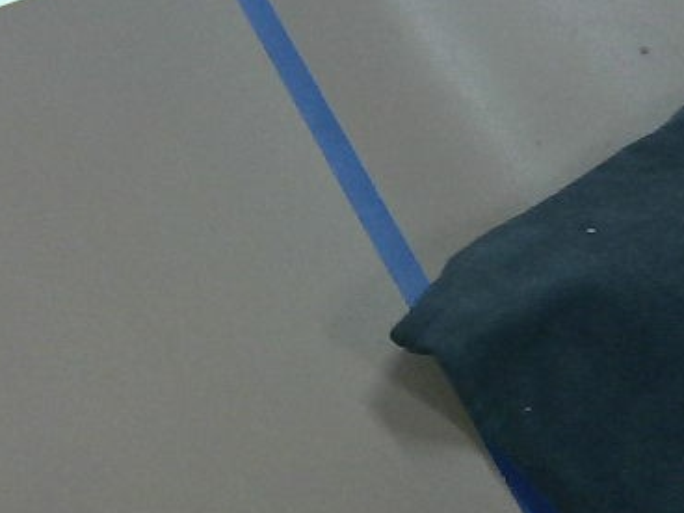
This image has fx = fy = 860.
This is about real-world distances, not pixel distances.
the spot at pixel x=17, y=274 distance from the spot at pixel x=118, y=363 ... 45 mm
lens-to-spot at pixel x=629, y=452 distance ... 251 mm
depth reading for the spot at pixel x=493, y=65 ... 314 mm
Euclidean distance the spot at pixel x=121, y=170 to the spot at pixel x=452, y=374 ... 131 mm
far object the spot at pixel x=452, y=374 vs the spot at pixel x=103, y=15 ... the spot at pixel x=103, y=15
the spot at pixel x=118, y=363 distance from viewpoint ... 267 mm
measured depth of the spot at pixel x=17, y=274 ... 278 mm
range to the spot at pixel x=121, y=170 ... 294 mm
